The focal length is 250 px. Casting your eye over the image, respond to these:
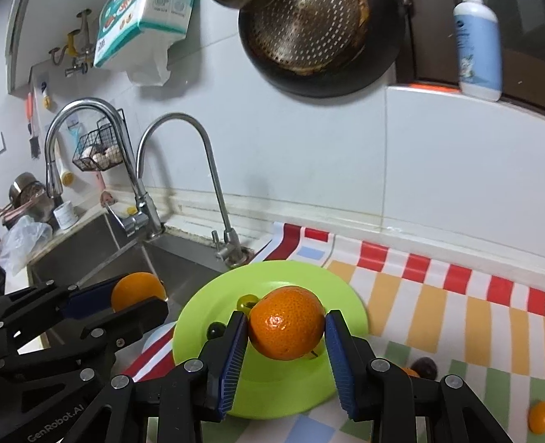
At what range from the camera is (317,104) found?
0.324 metres

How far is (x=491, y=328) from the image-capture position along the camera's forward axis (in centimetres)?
20.5

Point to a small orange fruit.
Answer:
[540,417]

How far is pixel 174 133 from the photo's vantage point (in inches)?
20.35

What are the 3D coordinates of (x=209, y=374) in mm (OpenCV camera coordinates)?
(-22, 50, 72)

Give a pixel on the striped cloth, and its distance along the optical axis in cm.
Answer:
(467,336), 20.8 cm

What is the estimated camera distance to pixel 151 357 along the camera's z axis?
0.833 ft

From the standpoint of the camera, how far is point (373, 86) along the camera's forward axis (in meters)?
0.269

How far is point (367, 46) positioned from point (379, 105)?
8.3 centimetres

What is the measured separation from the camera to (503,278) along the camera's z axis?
0.244m

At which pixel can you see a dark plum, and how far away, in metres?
[425, 368], 0.175 metres

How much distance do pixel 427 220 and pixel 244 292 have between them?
27.3cm

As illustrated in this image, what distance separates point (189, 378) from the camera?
6.7 centimetres

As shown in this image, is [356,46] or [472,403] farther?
[356,46]

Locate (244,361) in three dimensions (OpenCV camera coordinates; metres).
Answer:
(-0.031, 0.146, 0.240)

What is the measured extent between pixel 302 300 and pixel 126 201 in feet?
2.846

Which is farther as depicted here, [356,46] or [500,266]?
[500,266]

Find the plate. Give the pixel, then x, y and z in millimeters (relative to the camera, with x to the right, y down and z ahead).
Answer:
(274,394), at (0, 157, 194)

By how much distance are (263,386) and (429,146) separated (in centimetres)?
33.2

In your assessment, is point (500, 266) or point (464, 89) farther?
point (500, 266)

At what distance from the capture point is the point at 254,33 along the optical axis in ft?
0.888
